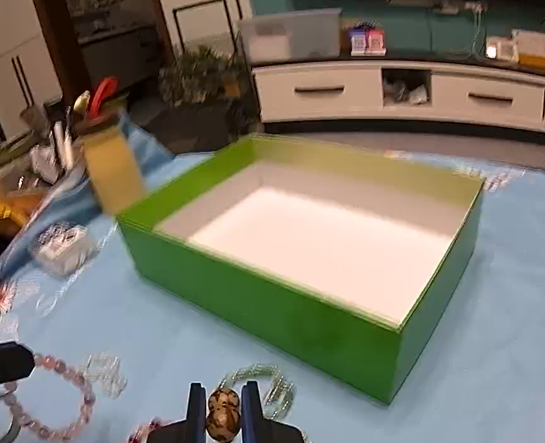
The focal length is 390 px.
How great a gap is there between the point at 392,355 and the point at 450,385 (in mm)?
72

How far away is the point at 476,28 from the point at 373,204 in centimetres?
190.9

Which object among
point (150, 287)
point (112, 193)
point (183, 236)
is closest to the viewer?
point (150, 287)

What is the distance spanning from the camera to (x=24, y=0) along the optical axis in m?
1.974

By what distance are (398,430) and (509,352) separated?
0.109 metres

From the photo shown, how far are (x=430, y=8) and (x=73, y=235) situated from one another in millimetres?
2023

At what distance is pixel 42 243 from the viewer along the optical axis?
41.2 centimetres

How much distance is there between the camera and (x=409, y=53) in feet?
5.665

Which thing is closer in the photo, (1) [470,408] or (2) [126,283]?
(1) [470,408]

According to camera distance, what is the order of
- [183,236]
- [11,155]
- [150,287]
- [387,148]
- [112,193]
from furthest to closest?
[387,148], [11,155], [112,193], [183,236], [150,287]

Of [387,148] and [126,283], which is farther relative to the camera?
[387,148]

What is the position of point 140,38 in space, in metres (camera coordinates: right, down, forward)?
(-1.219, -1.858, 3.396)

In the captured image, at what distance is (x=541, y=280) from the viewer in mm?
294

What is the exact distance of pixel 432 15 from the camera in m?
1.716

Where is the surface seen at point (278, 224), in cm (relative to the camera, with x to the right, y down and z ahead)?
(0.6, 0.4, 41.8)

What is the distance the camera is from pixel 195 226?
42.2cm

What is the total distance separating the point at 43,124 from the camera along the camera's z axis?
0.557m

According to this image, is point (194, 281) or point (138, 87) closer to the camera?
point (194, 281)

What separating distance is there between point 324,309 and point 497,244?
9.51 inches

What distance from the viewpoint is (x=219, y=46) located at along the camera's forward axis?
2024mm

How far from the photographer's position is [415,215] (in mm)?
372

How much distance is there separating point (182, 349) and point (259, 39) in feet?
5.679

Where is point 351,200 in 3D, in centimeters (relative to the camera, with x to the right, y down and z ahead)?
(8.5, -2.4, 41.5)
